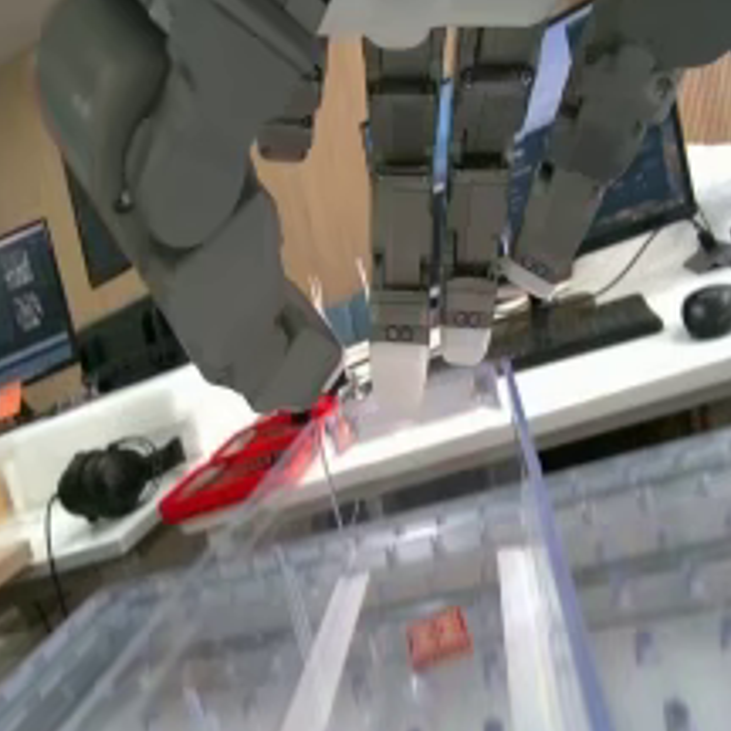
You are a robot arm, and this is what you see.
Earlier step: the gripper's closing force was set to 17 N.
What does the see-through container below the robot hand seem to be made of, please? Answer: It seems to be made of clear plastic.
Tell me if the small red pcb board at pixel column 438, row 637 is beyond 410 mm from the camera. Return a boolean. Answer: false
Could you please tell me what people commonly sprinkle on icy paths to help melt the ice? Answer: Salt
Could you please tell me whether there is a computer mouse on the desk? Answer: Yes, there is a dark computer mouse on the desk.
How far is pixel column 725, row 96 to pixel column 665, row 150? Answer: The actual distance between pixel column 725, row 96 and pixel column 665, row 150 is close to 1743 mm.
Give the depth of pixel column 424, row 634 relative to the camera. Answer: Pixel column 424, row 634 is at a depth of 187 mm.
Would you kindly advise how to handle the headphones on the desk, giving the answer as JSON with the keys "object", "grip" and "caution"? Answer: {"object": "headphones", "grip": "hold gently by the headband", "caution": "avoid pulling or snagging the cable"}
How far apart, point to point, are the small red pcb board at pixel column 438, row 637 and pixel column 637, row 590? Answer: In the real scene, the small red pcb board at pixel column 438, row 637 and pixel column 637, row 590 are separated by 75 mm, point to point.
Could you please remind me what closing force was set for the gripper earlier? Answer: 17 N
